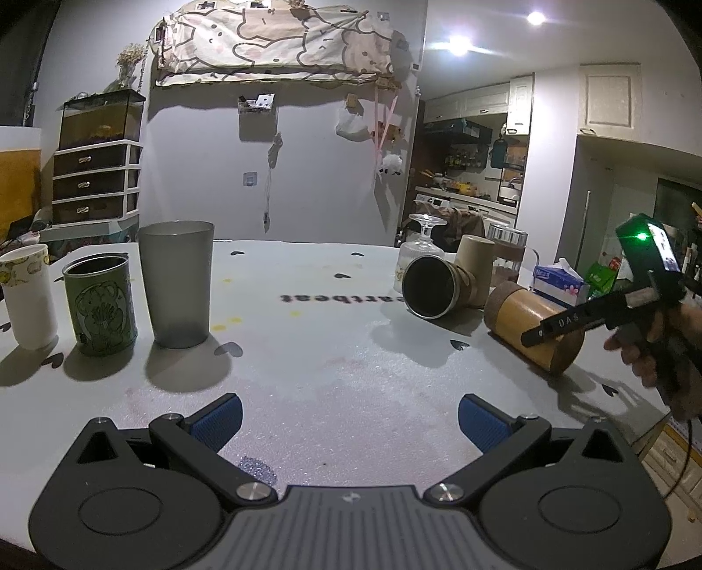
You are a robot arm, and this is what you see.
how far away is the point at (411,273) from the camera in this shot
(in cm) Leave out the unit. 44.2
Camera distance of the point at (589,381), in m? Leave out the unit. 0.321
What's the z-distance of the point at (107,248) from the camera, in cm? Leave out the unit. 58.1
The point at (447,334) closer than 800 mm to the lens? yes
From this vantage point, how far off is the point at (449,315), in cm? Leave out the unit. 45.4
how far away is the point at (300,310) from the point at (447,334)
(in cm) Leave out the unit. 18.6
